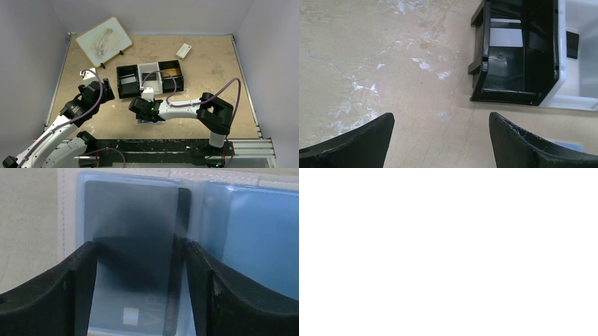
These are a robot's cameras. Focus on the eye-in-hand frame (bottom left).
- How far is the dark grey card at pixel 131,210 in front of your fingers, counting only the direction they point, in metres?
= 0.014
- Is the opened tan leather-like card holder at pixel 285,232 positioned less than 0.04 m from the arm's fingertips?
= no
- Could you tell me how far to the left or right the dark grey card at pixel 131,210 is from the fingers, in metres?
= 0.005 left
